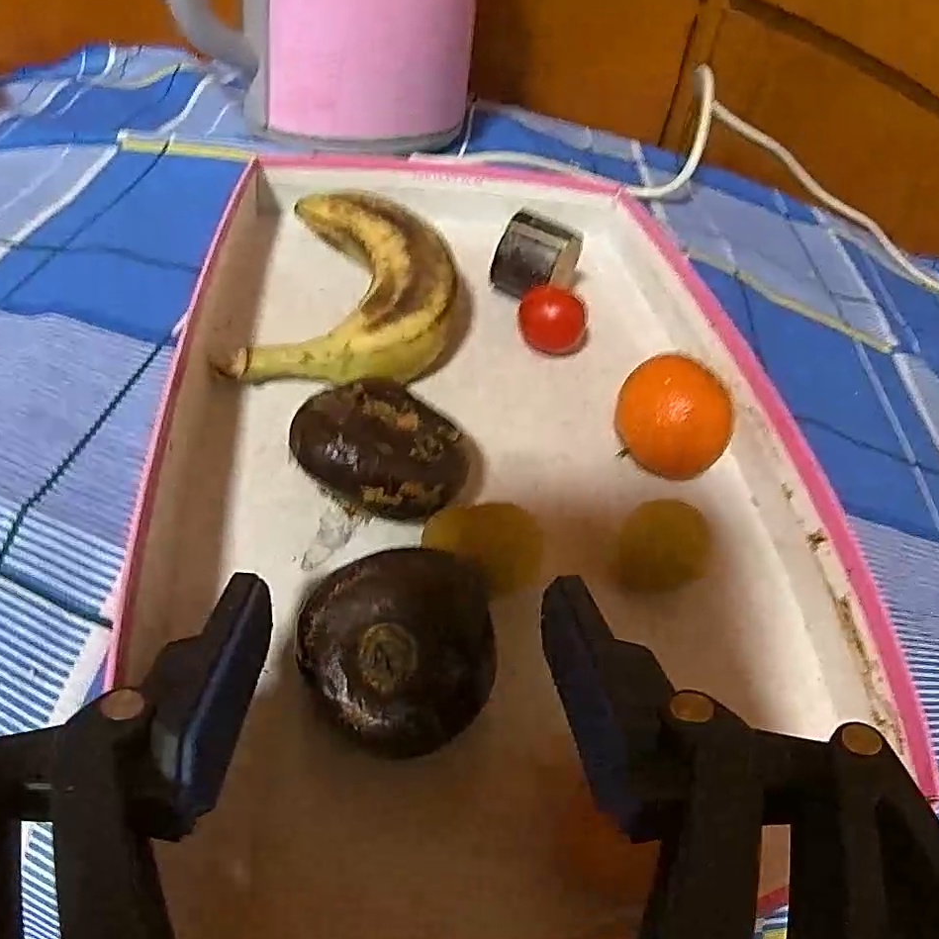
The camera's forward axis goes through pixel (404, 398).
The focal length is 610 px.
Suppose the camera sits at the origin with axes x forward, y left, z up. Where, in cm, is the spotted banana? (20.4, 0.8, 4.4)
Roughly where is the small dark cylinder relative to the camera, in cm? Use x forward, y left, z up for the axes and give x, y, z. (22.2, -5.0, 6.6)
